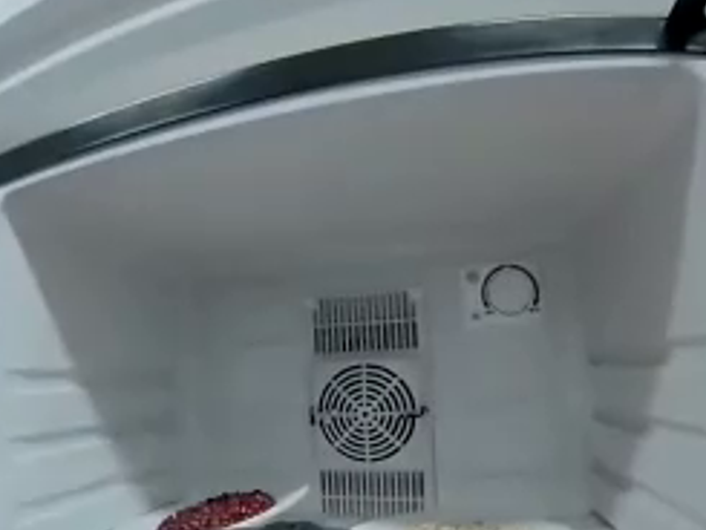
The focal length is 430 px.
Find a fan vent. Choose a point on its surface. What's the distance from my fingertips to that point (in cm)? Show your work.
Where the fingertips would meet: at (272, 518), depth ≈ 10.7 cm
Fan vent: at (367, 416), depth ≈ 35.4 cm
Forward = object depth - fingertip depth = 35.4 - 10.7 = 24.7 cm
Right of the fingertips ≈ 6.3 cm
Down from the fingertips ≈ 3.3 cm
Distance = √(forward² + right² + down²) = √(24.7² + 6.3² + 3.3²) = 25.7 cm
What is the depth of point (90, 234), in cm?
27.9
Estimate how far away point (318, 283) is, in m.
0.380
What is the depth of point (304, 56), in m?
0.174
